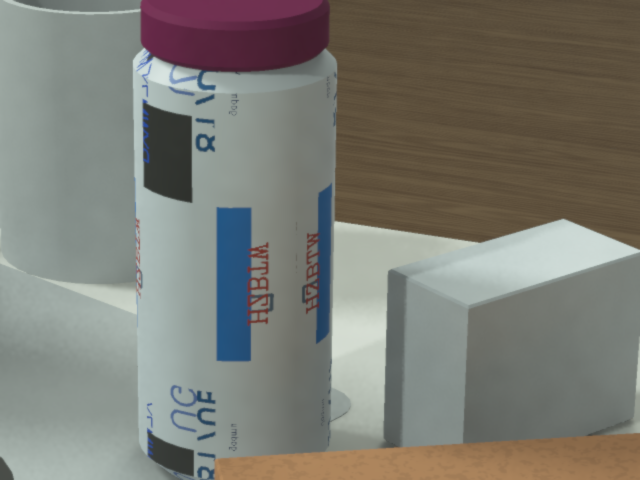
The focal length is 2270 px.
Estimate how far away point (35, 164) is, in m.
0.846
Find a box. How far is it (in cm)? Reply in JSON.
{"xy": [513, 339], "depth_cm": 70.5}
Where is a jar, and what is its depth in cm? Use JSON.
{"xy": [234, 229], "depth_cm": 66.5}
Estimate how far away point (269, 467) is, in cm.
64.8
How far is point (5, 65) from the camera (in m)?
0.844
